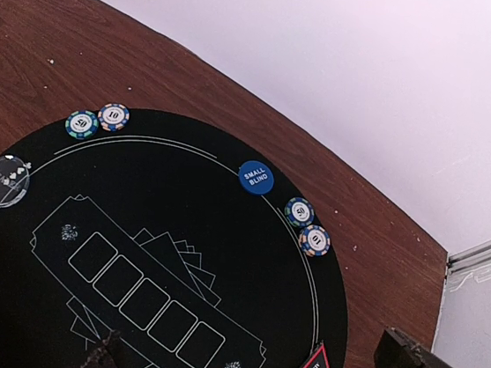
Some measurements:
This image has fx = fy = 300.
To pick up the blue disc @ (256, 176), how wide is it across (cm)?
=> Approx. 4.8cm
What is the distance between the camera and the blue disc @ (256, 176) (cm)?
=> Approx. 38.5cm
